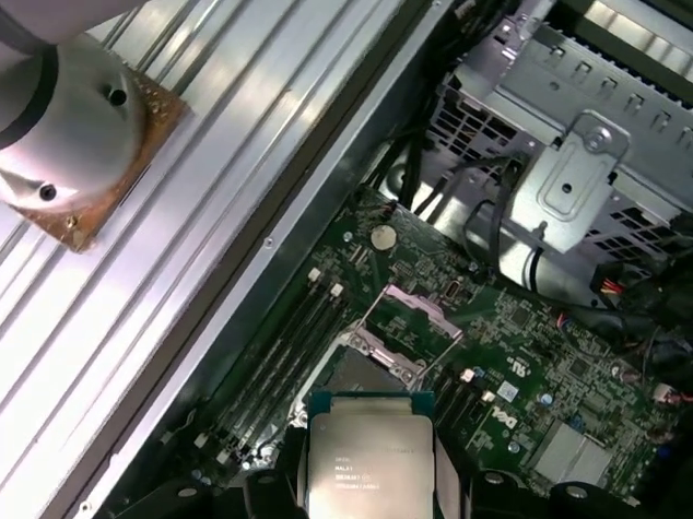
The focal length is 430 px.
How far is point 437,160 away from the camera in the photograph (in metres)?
0.368

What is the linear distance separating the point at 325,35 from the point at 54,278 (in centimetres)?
31.7

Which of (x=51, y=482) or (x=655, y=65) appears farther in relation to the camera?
(x=51, y=482)

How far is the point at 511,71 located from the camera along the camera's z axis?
10.65 inches

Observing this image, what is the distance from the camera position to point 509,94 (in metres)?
0.270

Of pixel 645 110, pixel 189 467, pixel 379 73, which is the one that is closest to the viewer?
pixel 379 73

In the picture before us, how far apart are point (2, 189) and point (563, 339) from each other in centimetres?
44.3

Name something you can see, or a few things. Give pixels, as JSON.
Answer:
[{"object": "cpu cover", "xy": [414, 305]}]

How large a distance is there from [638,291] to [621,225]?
0.206ft

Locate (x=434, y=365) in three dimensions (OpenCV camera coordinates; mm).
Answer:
(68, 82, 331)

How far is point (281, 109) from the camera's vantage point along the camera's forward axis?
0.379 m

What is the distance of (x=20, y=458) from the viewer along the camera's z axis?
35.0cm

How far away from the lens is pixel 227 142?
14.80 inches

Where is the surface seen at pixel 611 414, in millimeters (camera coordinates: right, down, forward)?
(203, 119, 325)

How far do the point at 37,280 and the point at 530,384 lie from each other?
1.361 feet

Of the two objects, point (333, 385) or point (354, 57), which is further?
point (354, 57)

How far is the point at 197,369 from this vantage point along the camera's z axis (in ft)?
0.631

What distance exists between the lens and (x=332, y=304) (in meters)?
0.334
